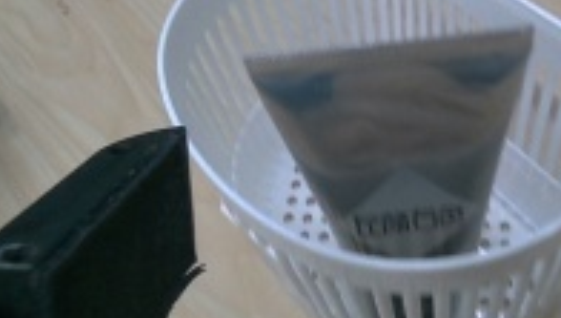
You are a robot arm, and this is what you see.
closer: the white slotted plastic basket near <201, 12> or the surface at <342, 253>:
the surface at <342, 253>
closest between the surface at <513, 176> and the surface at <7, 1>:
the surface at <513, 176>
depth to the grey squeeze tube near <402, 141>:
14.5 centimetres
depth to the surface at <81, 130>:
33.6 centimetres
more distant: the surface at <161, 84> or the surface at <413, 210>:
the surface at <161, 84>
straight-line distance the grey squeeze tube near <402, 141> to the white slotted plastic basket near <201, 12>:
11.1 centimetres
